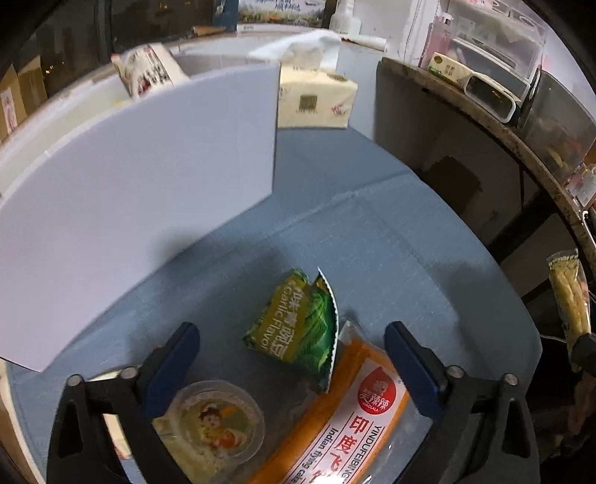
Comparing the point at x=385, y=212 and the point at x=157, y=209, the more distant object is the point at x=385, y=212.
Relative to the camera, the point at x=207, y=426 sits at a depth of eight centimetres.
The nearer to the camera, of the point at x=162, y=286 and the point at x=178, y=94, is the point at x=178, y=94.
From the point at x=385, y=212 to the point at x=157, y=209 it is twenty centimetres.
Along the camera's viewing axis, the point at x=474, y=368 is thirteen centimetres out.
From the lens, the point at x=127, y=349 is about twelve centimetres away.
The point at x=178, y=94 lies at a distance from the point at x=127, y=349 of about sixteen centimetres.
